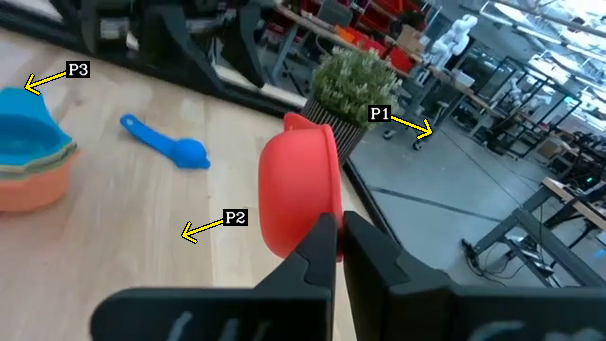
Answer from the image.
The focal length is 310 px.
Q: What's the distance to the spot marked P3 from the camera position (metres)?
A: 0.40
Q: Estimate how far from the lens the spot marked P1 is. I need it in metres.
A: 4.26
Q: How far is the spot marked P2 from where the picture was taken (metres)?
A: 0.34
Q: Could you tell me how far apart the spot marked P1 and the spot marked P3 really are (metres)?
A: 4.44
